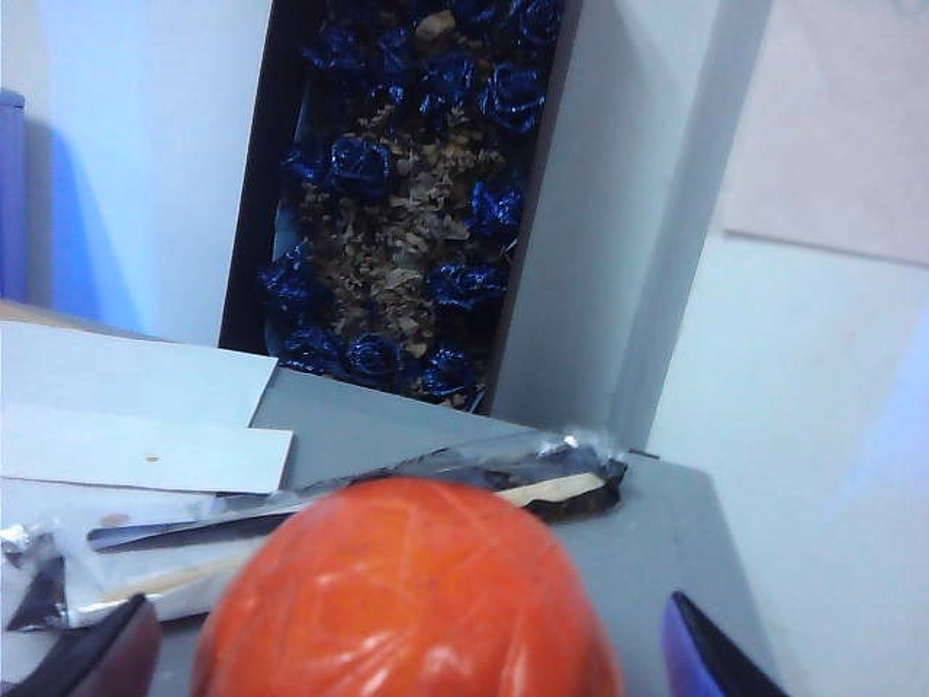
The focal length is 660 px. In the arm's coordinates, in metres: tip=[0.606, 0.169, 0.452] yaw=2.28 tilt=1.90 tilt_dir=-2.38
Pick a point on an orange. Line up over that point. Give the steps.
Orange: pixel (408, 588)
Spot straight below the gripper: (409, 612)
Error right in the picture ≈ -0.001 m
Error up in the picture ≈ 0.003 m
Picture right, in the arm's axes = (cos(yaw), sin(yaw)) = (cos(2.28), sin(2.28)) = (-0.651, 0.759)
Picture up, in the arm's axes = (-sin(yaw), cos(yaw)) = (-0.759, -0.651)
Move = error right × picture right + error up × picture up = -0.001 × (-0.651, 0.759) + 0.003 × (-0.759, -0.651) = (-0.002, -0.003) m
Goal = tip + move = (0.606, 0.169) + (-0.002, -0.003) = (0.604, 0.166) m
Length of the move = √((-0.002)² + (-0.003)²) = 0.004 m
Lined up before moving (within 0.02 m)? 0.004 < 0.02, so yes
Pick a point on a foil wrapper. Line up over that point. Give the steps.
Foil wrapper: pixel (498, 474)
Spot straight below the gripper: (409, 612)
Error right in the picture ≈ 0.024 m
Error up in the picture ≈ 0.153 m
Picture right, in the arm's axes = (cos(yaw), sin(yaw)) = (cos(2.28), sin(2.28)) = (-0.651, 0.759)
Picture up, in the arm's axes = (-sin(yaw), cos(yaw)) = (-0.759, -0.651)
Move = error right × picture right + error up × picture up = 0.024 × (-0.651, 0.759) + 0.153 × (-0.759, -0.651) = (-0.132, -0.081) m
Goal = tip + move = (0.606, 0.169) + (-0.132, -0.081) = (0.474, 0.088) m
Length of the move = √((-0.132)² + (-0.081)²) = 0.155 m
Lined up before moving (within 0.02 m)? 0.155 ≥ 0.02, so no
